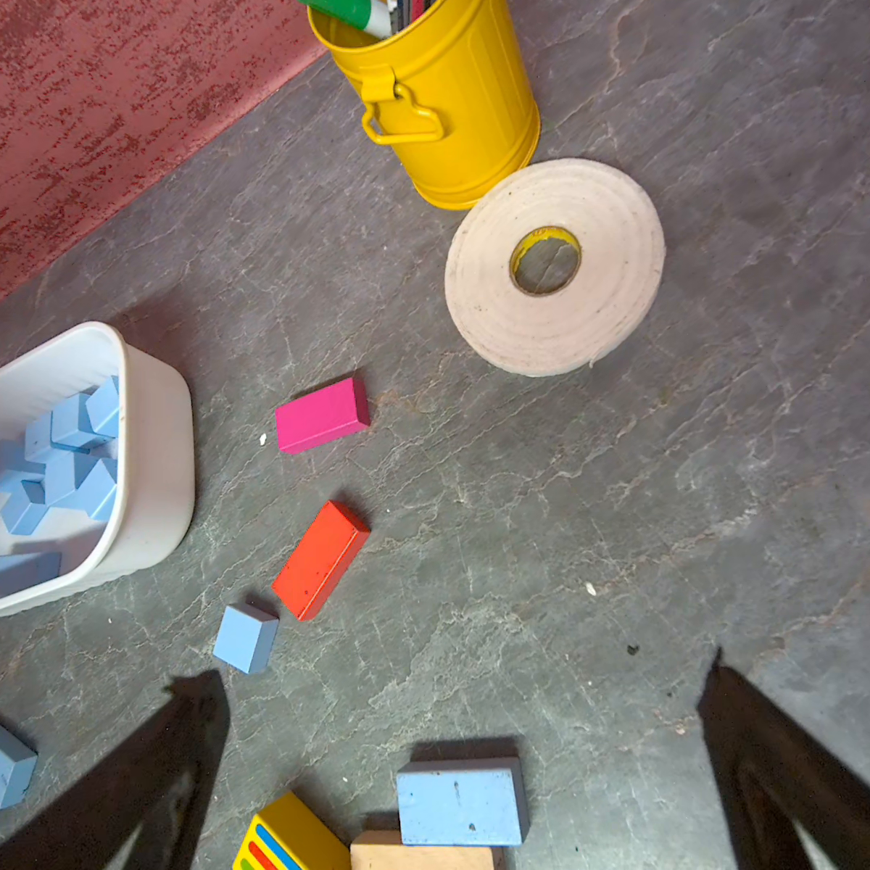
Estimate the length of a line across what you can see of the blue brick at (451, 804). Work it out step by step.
True size ≈ 6.1 cm
Edges: (399, 807), (524, 801)
Size in the image = √((524 - 399)² + (807 - 801)²) = 125 px
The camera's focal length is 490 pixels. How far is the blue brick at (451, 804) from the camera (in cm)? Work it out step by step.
Depth = focal length × true size / size in the image = 490 × 6.1 / 125 = 23.9 cm
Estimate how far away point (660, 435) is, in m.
0.245
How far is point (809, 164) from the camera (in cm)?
24.7
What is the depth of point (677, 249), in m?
0.262
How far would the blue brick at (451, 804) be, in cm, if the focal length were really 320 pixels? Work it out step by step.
Depth = focal length × true size / size in the image = 320 × 6.1 / 125 = 15.6 cm
